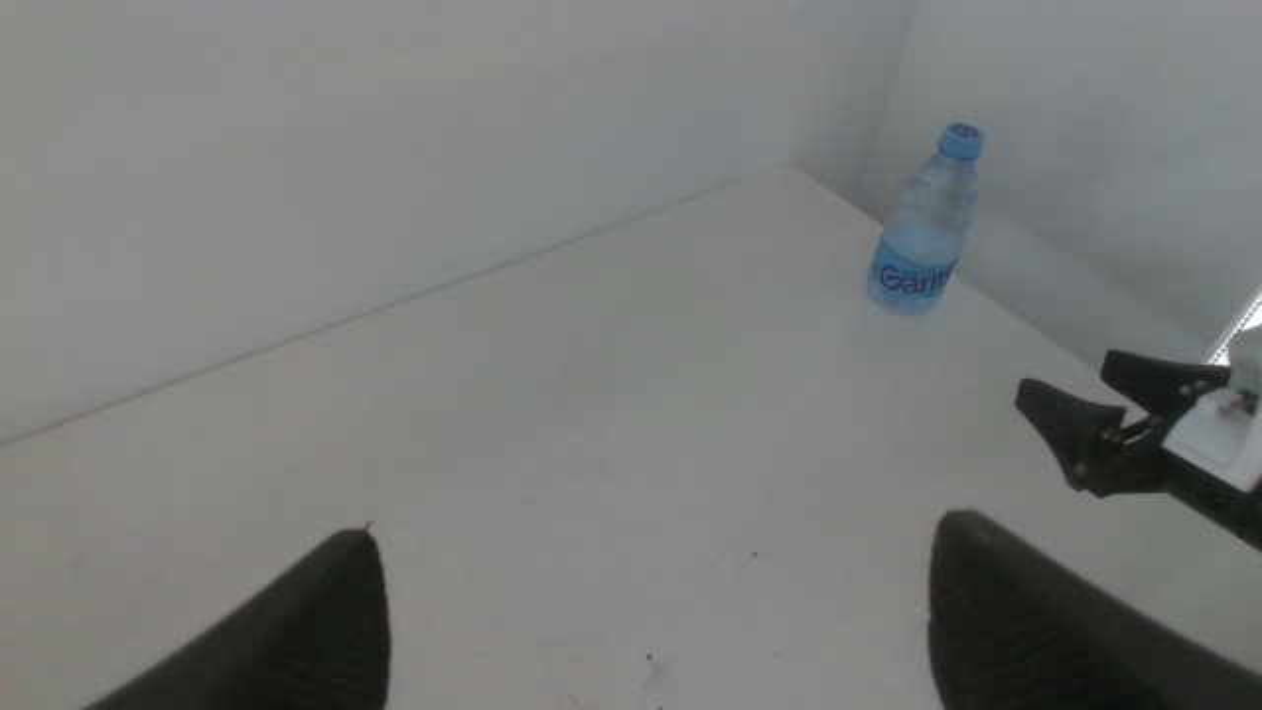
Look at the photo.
> Can you tell how far the bottle near (921,221) is from the camera (m)?
0.708 metres
> the bottle near (921,221), width
[m]
0.064 metres
> Looking at this picture, how long is the bottle near (921,221) (m)?
0.166 metres
